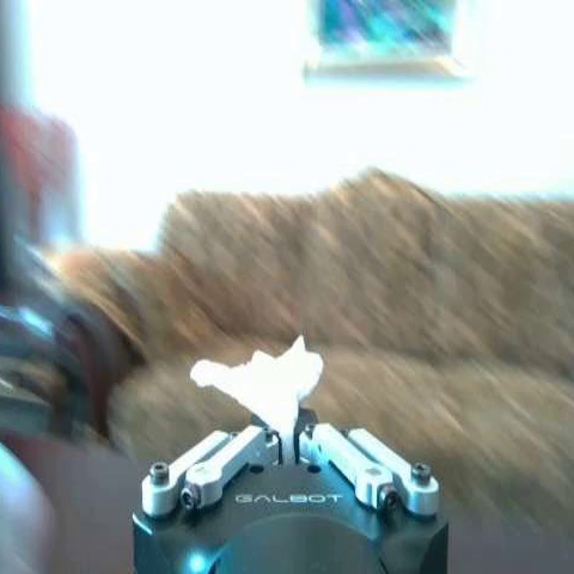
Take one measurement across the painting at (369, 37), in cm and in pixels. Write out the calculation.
Physical span: about 67.9 cm
Edges: (311, 37), (458, 37)
Span in the image = 458 - 311 = 147 px
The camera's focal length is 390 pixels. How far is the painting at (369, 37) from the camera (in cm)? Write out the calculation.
Distance from the camera = focal length * physical span / span in the image = 390 * 67.9 / 147 = 180.1 cm
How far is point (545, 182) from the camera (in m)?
1.765
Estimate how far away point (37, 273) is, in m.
2.241
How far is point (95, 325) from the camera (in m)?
1.388
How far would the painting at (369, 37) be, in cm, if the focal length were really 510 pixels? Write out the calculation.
Distance from the camera = focal length * physical span / span in the image = 510 * 67.9 / 147 = 235.6 cm
